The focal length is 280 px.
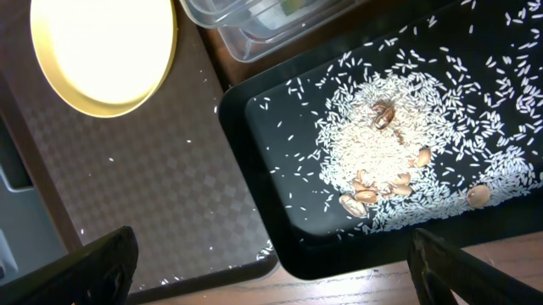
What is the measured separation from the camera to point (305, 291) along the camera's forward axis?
0.974ft

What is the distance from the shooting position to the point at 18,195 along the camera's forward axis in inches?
13.96

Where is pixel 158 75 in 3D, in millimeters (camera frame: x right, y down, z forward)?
(-119, -81, 295)

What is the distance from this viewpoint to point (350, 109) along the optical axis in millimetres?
249

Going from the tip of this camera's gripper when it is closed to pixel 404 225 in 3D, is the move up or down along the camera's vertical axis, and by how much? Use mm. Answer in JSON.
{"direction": "down", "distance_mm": 34}

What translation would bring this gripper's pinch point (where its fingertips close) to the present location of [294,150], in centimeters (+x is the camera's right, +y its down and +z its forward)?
(2.5, -3.6, 17.6)

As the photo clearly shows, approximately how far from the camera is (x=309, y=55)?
0.237 meters

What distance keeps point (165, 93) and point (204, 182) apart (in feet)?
0.347

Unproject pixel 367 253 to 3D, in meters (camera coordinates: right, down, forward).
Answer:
(0.091, 0.094, 0.252)

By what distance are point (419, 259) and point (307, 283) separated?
23.2cm

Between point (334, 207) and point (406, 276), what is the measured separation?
96 mm

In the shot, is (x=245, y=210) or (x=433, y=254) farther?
(x=245, y=210)

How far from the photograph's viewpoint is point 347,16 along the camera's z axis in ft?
0.779

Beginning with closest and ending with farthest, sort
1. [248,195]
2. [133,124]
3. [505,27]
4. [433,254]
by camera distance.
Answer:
[433,254] < [505,27] < [248,195] < [133,124]

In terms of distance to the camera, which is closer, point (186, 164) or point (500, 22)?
point (500, 22)

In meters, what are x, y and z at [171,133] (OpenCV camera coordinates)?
(-0.108, -0.020, 0.305)

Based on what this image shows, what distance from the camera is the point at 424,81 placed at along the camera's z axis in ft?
0.753

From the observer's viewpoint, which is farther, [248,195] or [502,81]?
[248,195]

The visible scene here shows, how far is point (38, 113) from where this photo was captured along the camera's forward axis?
0.355m

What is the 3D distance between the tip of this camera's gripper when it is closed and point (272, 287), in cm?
24.3

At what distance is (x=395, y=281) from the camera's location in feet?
0.880

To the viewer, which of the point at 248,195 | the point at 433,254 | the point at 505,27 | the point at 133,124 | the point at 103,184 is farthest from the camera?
the point at 103,184

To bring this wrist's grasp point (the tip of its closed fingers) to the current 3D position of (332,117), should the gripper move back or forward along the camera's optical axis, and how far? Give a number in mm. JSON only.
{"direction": "forward", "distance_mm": 160}

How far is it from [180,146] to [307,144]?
14.1 centimetres

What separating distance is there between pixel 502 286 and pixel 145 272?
15.01 inches

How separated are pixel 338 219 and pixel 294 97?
5.01 inches

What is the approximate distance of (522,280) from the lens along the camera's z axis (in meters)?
0.238
